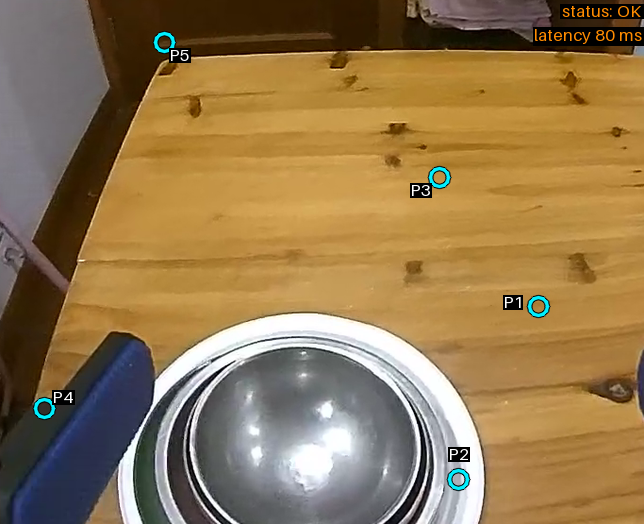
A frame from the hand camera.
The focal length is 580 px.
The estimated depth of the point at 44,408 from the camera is 8.9 cm.
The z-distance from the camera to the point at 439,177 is 51.8 cm.
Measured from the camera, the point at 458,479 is 32.8 cm away.
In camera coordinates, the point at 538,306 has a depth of 42.2 cm.
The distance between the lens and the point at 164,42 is 161.1 cm.
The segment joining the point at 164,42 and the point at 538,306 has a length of 151.6 cm.
